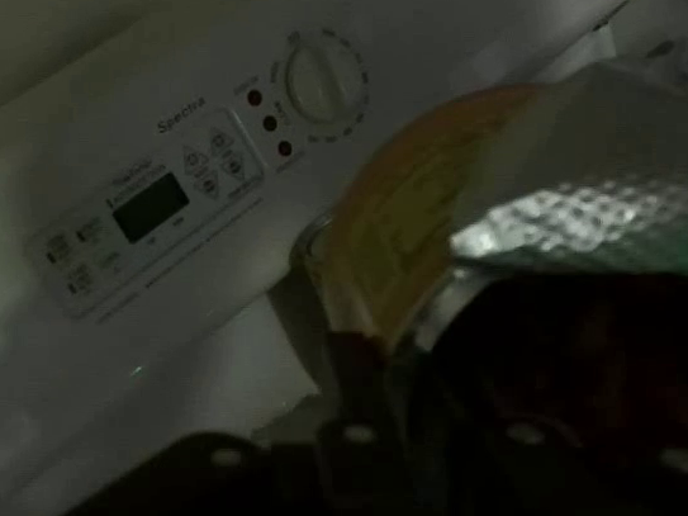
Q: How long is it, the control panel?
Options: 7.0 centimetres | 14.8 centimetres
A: 14.8 centimetres
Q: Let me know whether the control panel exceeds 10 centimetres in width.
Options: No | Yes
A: No
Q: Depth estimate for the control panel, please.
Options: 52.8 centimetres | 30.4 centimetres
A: 52.8 centimetres
